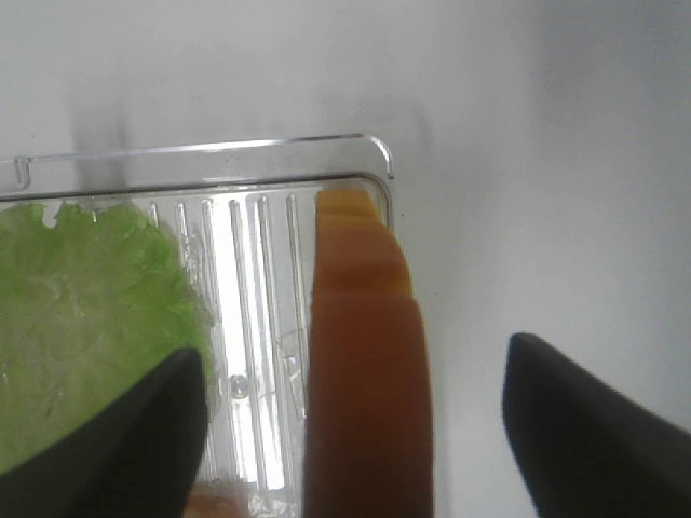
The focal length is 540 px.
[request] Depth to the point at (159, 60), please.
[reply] 203 mm
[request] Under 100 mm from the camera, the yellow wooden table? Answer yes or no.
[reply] I can't find the yellow wooden table in this picture.
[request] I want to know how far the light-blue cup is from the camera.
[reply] I don't see any light-blue cup in this image.
